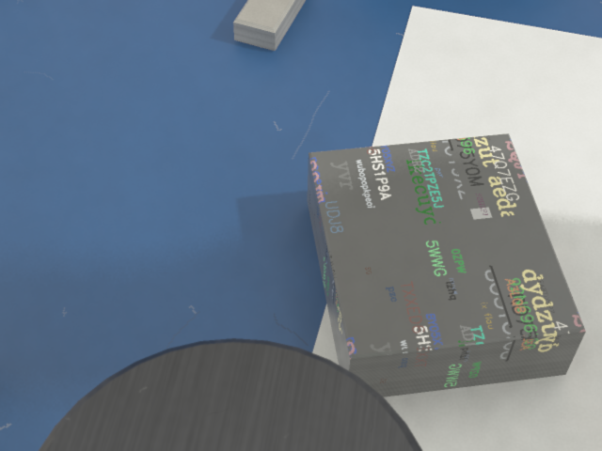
What's the distance between the box near (x=438, y=266) and the spot at pixel (x=594, y=275)? No need to be exact. 7 cm
The spot at pixel (x=384, y=340) nearer to the lens than the spot at pixel (x=108, y=388)? No
Distance from the spot at pixel (x=419, y=334) to the spot at pixel (x=108, y=388)? No need to be exact. 14 cm
camera distance: the spot at pixel (x=247, y=181) less than the box near (x=438, y=266)? No
What's the depth to the spot at pixel (x=419, y=334)? No need to be exact. 28 cm
Estimate the camera's range to the spot at pixel (x=251, y=52). No need to be exact. 40 cm
